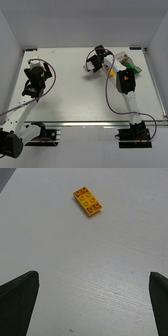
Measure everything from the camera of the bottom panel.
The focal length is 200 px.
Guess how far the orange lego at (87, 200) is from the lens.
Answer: Maybe 16.4 in.
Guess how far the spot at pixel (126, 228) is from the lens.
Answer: Maybe 16.2 in.
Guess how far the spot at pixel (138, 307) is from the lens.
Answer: Maybe 13.9 in.
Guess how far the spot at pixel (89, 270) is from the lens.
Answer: Maybe 15.0 in.
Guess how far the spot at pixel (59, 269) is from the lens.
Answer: Maybe 15.1 in.
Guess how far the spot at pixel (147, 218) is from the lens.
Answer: Maybe 16.5 in.
